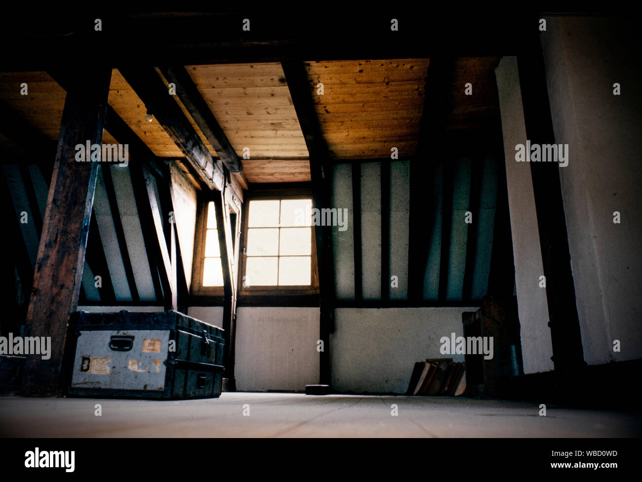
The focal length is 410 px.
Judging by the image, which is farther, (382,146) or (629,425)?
(382,146)

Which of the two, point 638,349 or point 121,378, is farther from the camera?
point 121,378

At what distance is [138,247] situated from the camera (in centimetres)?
610

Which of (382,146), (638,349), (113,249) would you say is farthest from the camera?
(113,249)

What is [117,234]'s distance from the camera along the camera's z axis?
6.02 m

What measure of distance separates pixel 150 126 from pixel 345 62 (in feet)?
8.60

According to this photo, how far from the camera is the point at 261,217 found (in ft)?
21.8

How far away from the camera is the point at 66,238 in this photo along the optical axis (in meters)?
2.64

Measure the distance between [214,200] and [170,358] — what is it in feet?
11.2

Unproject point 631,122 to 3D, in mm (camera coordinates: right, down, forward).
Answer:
(1740, -666, 2320)

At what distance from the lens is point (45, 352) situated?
8.19ft

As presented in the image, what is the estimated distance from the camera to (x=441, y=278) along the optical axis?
6043mm

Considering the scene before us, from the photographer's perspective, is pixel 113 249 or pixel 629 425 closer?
pixel 629 425

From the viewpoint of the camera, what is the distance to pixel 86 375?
2566 millimetres

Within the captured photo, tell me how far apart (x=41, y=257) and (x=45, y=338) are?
51cm

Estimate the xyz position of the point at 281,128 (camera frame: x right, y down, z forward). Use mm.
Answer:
(-471, -1348, 4965)

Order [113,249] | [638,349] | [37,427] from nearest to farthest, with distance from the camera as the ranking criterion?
[37,427], [638,349], [113,249]

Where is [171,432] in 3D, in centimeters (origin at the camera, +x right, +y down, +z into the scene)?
(-31, 39, 85)

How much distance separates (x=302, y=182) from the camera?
6.57 metres

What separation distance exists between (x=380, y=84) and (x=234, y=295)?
363cm

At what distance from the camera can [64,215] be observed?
2.68 m

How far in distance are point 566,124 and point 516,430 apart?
6.97 ft

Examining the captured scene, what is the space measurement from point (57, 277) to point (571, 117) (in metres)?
3.24
